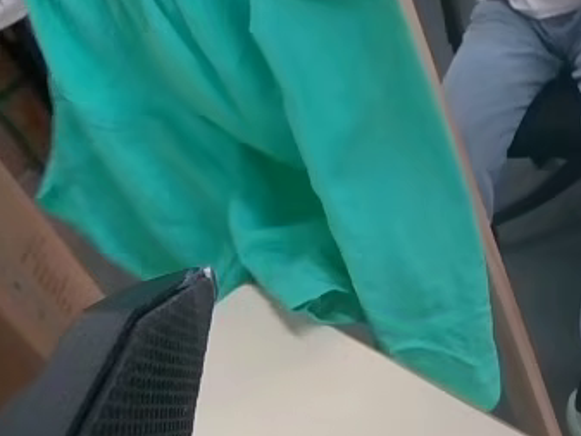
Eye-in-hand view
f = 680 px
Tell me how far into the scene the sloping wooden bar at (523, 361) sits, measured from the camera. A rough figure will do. 64 centimeters
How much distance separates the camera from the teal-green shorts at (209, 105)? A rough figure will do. 39 centimeters
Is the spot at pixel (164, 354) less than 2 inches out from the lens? no
